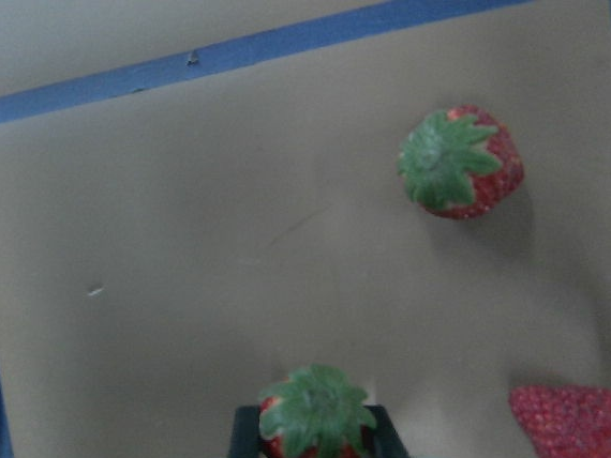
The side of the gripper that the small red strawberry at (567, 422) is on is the right.
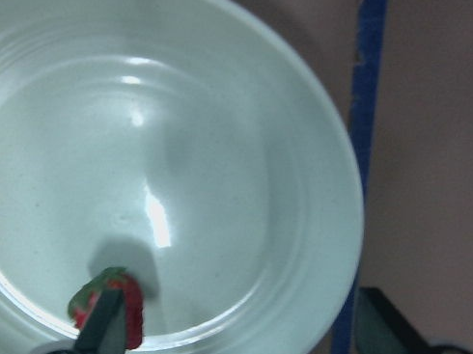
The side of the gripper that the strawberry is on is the left.
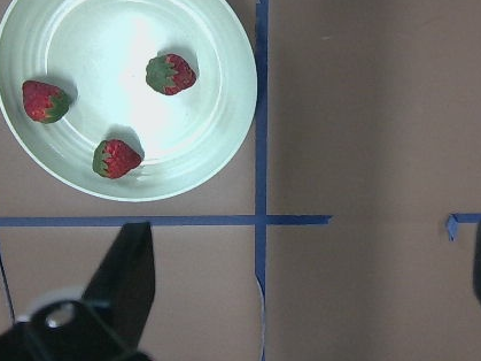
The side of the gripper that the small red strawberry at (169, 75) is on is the left.
